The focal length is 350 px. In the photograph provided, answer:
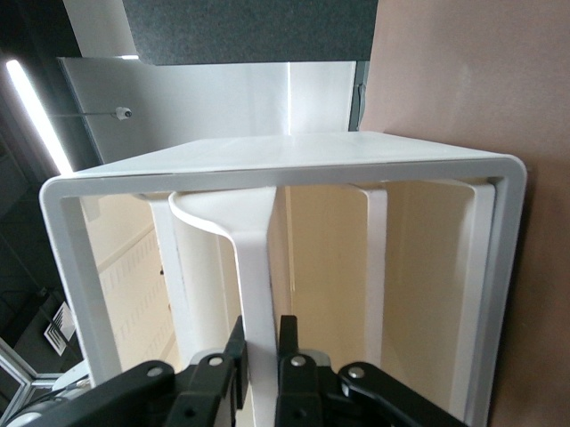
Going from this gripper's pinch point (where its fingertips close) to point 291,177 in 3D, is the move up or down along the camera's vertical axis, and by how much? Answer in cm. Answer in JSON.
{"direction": "up", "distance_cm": 8.6}

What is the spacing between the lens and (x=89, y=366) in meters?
0.241

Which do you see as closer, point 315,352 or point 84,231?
point 315,352

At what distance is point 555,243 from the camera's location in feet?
0.628

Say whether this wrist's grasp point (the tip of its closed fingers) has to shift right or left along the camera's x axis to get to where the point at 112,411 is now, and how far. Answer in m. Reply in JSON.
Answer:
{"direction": "left", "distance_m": 0.037}

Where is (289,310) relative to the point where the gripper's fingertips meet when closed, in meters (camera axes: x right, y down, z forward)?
(0.012, -0.005, 0.048)

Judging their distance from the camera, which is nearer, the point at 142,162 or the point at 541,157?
the point at 541,157

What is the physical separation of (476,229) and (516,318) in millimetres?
65

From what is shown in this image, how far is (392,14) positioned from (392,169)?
373 mm

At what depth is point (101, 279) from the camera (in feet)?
0.805

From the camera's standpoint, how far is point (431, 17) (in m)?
0.343

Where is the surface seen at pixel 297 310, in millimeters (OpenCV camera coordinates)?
(13, 123, 458)

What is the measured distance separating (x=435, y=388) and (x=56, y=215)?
12.72 inches

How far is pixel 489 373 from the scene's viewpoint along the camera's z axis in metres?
0.246

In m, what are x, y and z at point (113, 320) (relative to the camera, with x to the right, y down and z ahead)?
(-0.131, 0.078, 0.259)

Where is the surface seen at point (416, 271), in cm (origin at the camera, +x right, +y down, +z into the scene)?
(12.6, 5.3, 33.7)

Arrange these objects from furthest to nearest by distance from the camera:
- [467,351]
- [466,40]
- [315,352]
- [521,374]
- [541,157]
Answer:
[466,40]
[467,351]
[521,374]
[541,157]
[315,352]

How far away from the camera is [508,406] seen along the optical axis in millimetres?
234

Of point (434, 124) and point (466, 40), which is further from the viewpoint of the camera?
point (434, 124)

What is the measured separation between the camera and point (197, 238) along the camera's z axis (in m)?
0.224

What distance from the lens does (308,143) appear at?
0.335 meters

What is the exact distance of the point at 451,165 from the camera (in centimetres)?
20.1

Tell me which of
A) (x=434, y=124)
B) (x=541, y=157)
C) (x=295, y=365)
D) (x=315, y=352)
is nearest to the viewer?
(x=295, y=365)

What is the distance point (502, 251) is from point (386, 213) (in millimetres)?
79

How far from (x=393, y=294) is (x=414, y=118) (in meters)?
0.206

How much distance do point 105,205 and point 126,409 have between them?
19.0cm

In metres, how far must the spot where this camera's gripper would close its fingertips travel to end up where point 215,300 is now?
0.085
